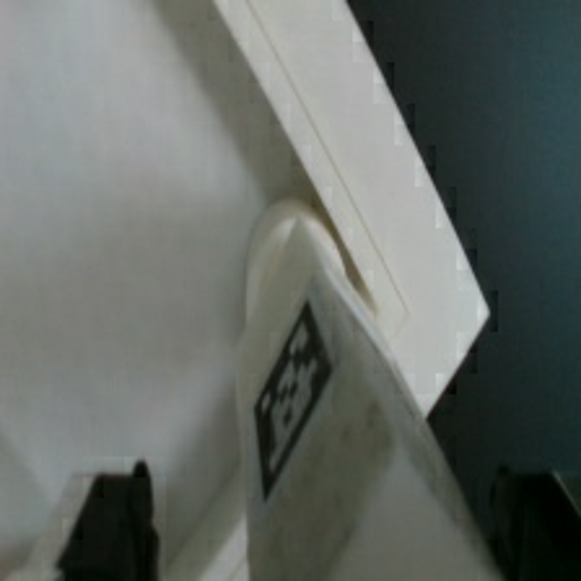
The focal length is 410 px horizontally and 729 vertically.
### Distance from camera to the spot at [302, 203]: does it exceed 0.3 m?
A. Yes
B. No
B

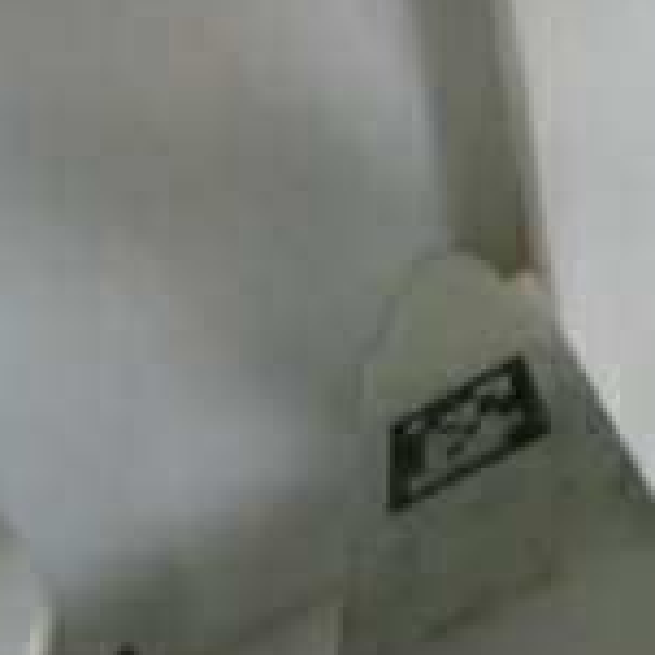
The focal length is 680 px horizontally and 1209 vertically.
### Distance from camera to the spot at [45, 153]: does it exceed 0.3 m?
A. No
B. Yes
A

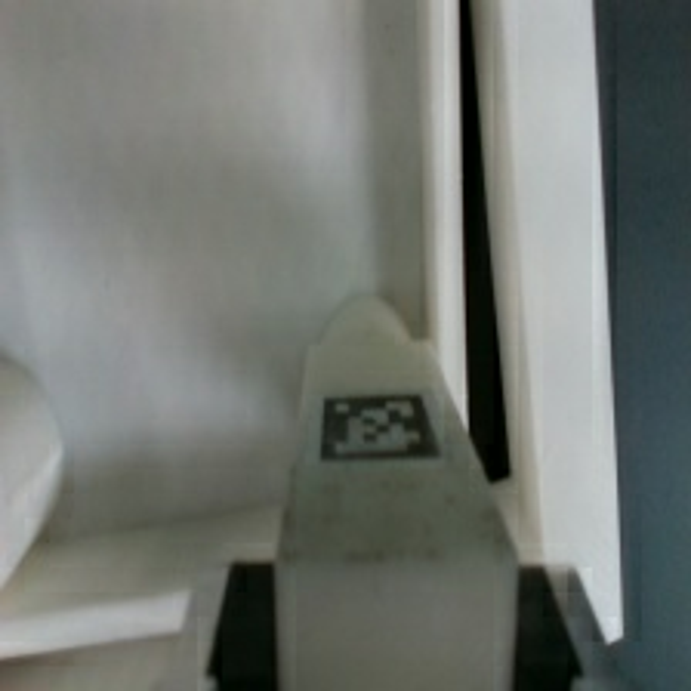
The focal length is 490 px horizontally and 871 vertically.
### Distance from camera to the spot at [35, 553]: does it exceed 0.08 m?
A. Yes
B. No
A

